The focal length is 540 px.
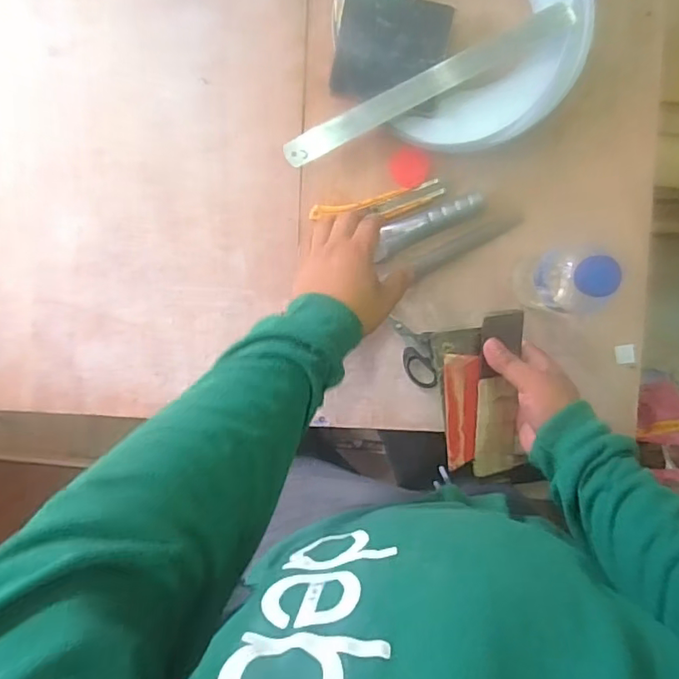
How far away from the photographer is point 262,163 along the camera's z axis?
58.9 cm

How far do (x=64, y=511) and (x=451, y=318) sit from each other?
418 millimetres

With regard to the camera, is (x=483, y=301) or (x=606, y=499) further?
(x=483, y=301)

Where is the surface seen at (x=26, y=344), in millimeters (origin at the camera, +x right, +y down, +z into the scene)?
(-344, 3, 628)

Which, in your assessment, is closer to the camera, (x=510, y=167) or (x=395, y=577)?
(x=395, y=577)

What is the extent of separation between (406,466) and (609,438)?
0.536 metres

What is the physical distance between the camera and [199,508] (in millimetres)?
321

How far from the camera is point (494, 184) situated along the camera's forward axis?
1.838 feet

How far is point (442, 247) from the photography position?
0.571 m

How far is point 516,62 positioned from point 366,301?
0.977 feet

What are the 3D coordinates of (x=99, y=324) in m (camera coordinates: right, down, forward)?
(-0.264, -0.019, 0.622)

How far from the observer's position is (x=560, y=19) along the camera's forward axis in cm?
49.8

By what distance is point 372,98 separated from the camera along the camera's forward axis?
53.2 cm

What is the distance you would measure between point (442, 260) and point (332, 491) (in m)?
0.270

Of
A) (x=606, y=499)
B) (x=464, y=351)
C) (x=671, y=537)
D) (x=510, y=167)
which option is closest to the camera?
(x=671, y=537)

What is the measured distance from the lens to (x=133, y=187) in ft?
1.950

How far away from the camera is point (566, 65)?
51.4 cm

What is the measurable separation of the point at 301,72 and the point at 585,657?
0.566 m

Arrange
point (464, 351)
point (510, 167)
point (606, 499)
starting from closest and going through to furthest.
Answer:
point (606, 499) < point (464, 351) < point (510, 167)

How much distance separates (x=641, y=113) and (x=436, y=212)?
0.792 ft

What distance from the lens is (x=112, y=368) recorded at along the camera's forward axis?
2.050 ft

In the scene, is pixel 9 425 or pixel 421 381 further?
pixel 9 425

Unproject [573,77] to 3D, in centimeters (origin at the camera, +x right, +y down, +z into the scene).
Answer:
(24.3, -27.2, 52.2)
